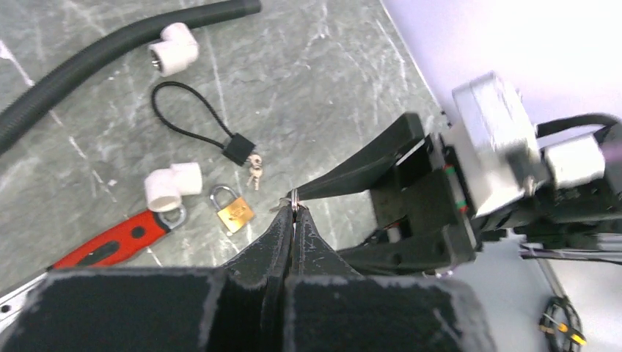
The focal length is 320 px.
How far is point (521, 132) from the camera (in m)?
0.146
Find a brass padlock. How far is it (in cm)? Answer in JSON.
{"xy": [236, 214], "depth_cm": 39.7}
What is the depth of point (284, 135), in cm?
46.5
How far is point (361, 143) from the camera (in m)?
0.541
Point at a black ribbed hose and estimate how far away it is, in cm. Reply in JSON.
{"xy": [44, 95], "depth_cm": 31.1}
